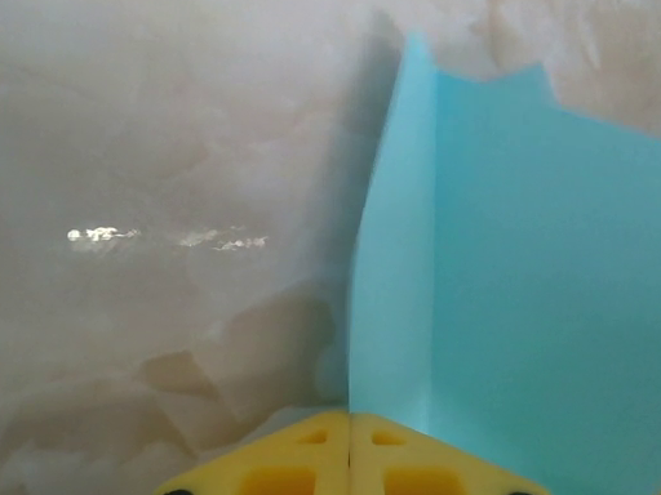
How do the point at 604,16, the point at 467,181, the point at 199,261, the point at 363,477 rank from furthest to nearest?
the point at 604,16, the point at 467,181, the point at 199,261, the point at 363,477

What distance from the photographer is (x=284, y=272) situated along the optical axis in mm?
102

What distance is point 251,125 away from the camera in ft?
0.31

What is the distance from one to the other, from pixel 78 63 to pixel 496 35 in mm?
103

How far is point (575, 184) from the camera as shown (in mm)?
98

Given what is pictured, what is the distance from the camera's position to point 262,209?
0.322ft

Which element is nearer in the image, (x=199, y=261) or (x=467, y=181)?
(x=199, y=261)

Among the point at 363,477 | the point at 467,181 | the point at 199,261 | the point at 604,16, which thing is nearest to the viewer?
the point at 363,477

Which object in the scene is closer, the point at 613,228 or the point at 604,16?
the point at 613,228

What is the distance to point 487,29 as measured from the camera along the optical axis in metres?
0.13

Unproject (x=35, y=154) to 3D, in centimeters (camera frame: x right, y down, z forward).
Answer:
(-4.4, -1.4, 7.7)

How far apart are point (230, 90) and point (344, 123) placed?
0.084 feet

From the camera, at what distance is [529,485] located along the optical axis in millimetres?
65

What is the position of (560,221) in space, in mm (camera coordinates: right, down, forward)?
(46, -5, 99)

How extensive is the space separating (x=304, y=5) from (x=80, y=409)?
0.08 metres

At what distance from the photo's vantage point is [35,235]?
3.04 inches

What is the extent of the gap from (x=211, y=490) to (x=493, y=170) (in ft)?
0.27

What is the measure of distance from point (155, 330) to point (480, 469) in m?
0.06

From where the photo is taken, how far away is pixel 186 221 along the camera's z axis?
9.0 cm

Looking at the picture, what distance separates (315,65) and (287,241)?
36 millimetres

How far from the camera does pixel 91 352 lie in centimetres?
8.3

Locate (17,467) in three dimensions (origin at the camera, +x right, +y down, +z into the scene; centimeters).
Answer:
(-4.8, 3.4, 7.8)
